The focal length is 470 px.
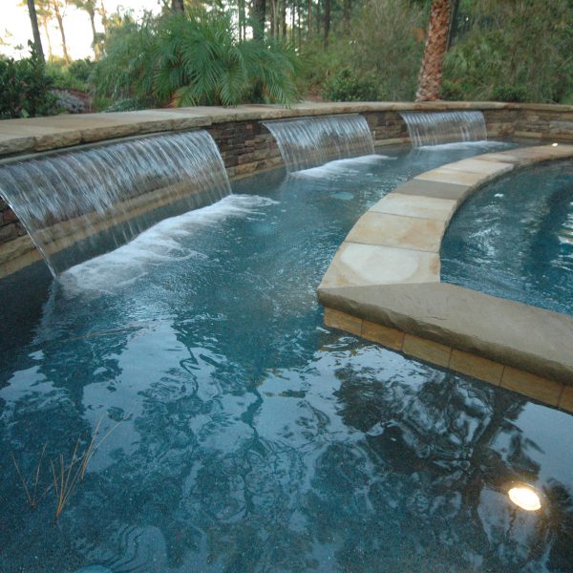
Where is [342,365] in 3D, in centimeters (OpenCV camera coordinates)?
(35, 49, 294)

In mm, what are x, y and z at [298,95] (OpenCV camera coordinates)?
(251, -4006, 9922)

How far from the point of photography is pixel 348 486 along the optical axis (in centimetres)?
213

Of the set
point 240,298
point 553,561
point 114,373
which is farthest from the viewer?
point 240,298

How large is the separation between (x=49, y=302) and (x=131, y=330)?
2.83 ft

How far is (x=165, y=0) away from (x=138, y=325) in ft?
33.5

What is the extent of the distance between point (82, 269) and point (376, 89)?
1042 centimetres

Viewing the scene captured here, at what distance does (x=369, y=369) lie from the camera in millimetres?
2902

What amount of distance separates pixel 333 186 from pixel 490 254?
3037 mm

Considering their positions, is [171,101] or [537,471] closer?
[537,471]

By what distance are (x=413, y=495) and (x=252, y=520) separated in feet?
2.36

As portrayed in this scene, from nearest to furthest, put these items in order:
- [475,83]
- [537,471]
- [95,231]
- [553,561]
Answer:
[553,561]
[537,471]
[95,231]
[475,83]

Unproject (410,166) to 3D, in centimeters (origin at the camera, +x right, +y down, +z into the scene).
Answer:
(225, -218, 860)

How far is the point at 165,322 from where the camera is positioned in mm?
3395

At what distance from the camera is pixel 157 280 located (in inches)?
157

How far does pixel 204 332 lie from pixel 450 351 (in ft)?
5.27

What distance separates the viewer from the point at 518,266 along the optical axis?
434 centimetres

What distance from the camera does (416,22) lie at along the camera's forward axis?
1424 cm

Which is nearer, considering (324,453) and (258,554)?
(258,554)

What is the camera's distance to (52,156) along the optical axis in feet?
14.6

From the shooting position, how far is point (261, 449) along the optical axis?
233 cm

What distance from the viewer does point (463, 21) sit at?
27312 mm

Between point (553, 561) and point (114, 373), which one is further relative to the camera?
point (114, 373)
